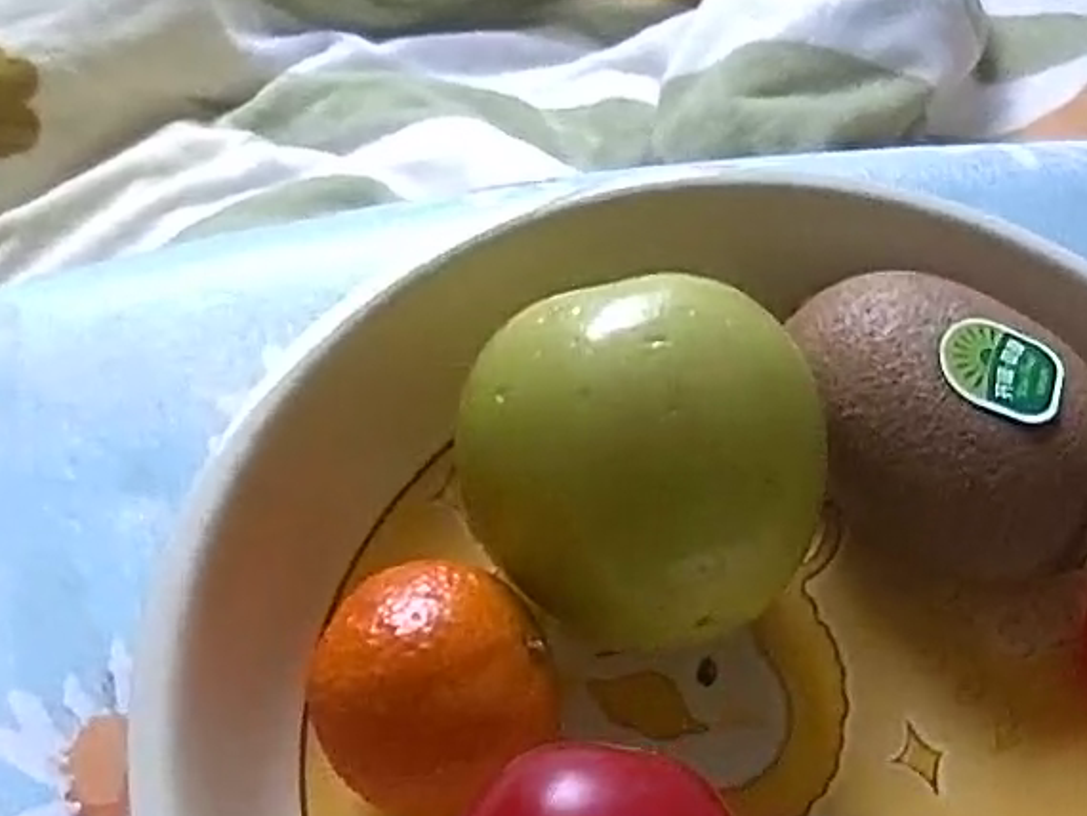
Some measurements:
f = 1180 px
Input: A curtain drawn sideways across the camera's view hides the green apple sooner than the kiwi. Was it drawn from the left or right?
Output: left
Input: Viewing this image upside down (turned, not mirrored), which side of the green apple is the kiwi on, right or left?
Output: left
